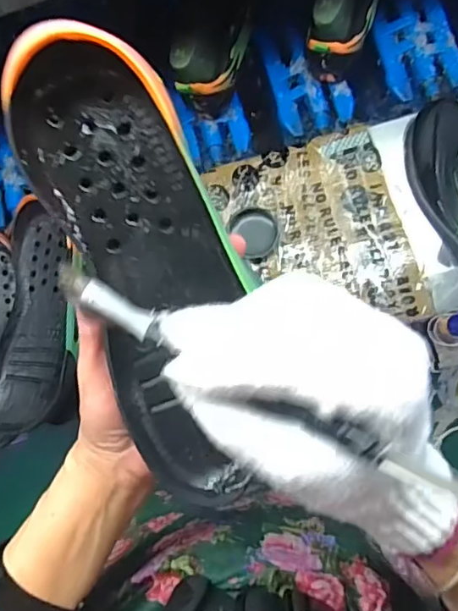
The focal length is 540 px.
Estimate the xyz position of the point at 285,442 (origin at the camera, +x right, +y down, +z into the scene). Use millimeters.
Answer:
(23, 56, 223)

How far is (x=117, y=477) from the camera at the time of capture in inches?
13.03

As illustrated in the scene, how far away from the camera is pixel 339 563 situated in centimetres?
39.5

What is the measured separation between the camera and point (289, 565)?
37.4cm

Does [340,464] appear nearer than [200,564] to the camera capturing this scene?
Yes

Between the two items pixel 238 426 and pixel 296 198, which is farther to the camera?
pixel 296 198

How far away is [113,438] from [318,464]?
0.484ft

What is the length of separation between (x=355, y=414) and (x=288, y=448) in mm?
35

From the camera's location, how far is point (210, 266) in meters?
0.294

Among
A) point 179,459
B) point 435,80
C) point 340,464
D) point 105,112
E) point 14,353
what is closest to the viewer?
point 340,464

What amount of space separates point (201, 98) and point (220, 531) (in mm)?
483

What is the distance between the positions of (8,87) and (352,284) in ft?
1.522

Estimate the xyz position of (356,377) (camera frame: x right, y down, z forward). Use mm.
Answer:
(51, 29, 217)

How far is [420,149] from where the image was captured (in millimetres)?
600

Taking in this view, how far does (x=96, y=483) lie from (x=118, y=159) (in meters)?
0.195

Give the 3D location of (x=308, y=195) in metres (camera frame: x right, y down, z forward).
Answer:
(0.095, -0.132, 0.640)

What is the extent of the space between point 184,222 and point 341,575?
0.904 ft

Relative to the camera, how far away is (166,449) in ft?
1.061

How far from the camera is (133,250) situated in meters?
0.287

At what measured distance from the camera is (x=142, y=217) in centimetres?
28.2

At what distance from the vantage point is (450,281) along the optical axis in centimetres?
61.4

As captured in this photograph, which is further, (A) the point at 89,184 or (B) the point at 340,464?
(A) the point at 89,184

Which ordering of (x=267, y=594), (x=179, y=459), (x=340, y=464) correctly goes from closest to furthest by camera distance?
(x=340, y=464) → (x=179, y=459) → (x=267, y=594)
